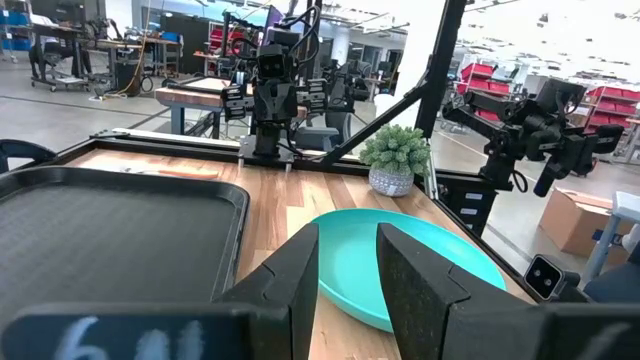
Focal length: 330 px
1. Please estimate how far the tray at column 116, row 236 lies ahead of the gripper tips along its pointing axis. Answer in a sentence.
Along where the gripper points, the separation between its tips and the tray at column 116, row 236 is 26.1 cm.
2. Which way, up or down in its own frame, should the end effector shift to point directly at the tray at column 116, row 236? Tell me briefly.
It's down.
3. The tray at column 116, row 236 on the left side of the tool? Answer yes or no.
Yes.
